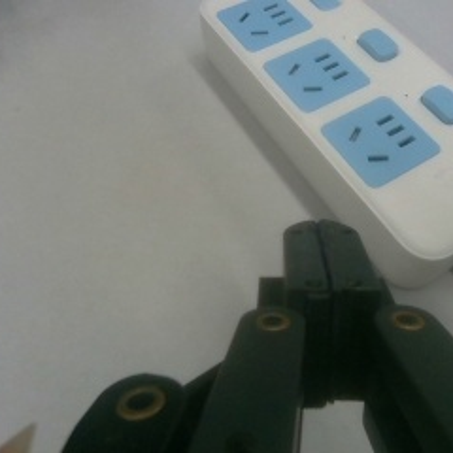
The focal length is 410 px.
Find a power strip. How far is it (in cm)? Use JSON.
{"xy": [423, 172], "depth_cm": 14.9}
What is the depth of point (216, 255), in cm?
16.5
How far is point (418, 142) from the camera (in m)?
0.155
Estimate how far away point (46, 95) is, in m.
0.206
